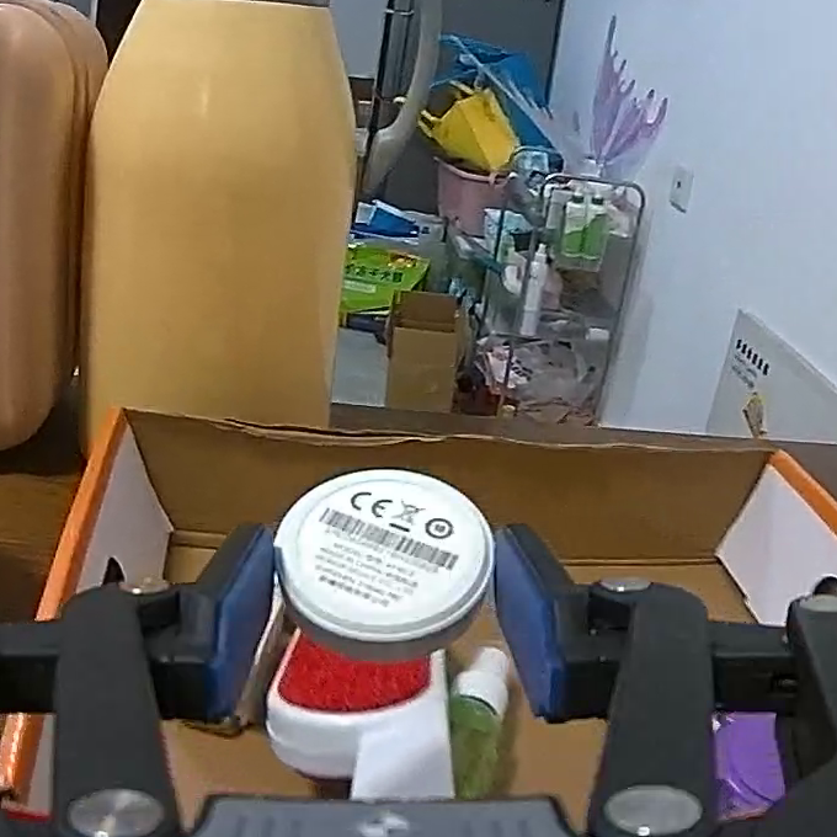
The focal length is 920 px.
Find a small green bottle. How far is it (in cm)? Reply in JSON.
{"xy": [481, 713], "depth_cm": 30.1}
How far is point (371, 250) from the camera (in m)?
2.802
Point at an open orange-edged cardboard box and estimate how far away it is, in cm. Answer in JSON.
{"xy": [454, 454], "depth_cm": 42.2}
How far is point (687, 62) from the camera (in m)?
1.884
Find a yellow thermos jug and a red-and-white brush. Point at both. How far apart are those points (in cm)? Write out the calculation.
Yellow thermos jug: pixel (220, 165), depth ≈ 41.4 cm
Red-and-white brush: pixel (356, 700), depth ≈ 25.3 cm
Difference across the image ≈ 19.4 cm
Depth difference = 41.4 - 25.3 = 16.1 cm
Distance = √(difference across the image² + depth difference²) = √(19.4² + 16.1²) = 25.2 cm
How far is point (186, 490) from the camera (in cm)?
41.3
